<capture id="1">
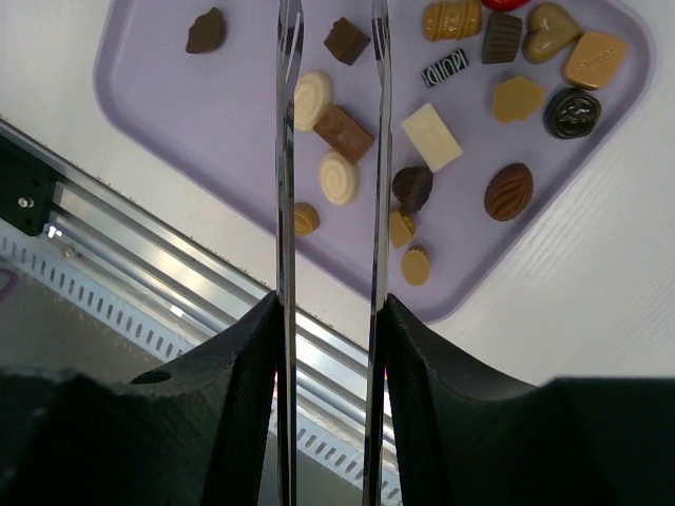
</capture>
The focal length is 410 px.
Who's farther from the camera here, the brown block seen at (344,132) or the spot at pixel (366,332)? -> It's the spot at pixel (366,332).
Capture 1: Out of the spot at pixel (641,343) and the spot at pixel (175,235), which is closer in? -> The spot at pixel (641,343) is closest.
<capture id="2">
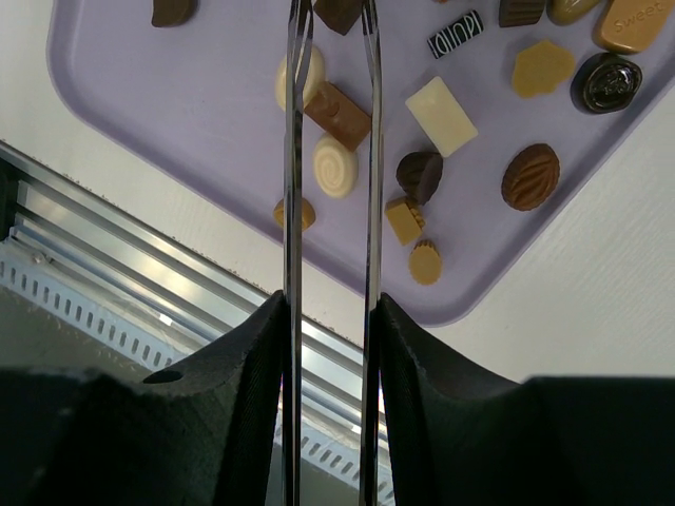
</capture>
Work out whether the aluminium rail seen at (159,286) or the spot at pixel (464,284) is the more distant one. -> It would be the aluminium rail seen at (159,286).
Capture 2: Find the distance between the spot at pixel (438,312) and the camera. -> Depth: 267 millimetres.
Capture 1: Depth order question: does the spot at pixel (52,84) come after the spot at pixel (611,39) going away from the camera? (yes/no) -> yes
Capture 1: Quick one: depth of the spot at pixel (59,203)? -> Estimated at 356 millimetres.
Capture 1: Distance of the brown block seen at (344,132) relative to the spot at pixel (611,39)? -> About 148 millimetres, straight-line.
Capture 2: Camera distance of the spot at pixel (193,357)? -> Roughly 88 millimetres from the viewpoint.
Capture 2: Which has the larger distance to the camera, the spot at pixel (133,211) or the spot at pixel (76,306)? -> The spot at pixel (76,306).
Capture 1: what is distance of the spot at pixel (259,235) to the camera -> 315 millimetres.
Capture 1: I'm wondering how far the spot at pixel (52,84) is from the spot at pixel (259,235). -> Close to 199 millimetres.
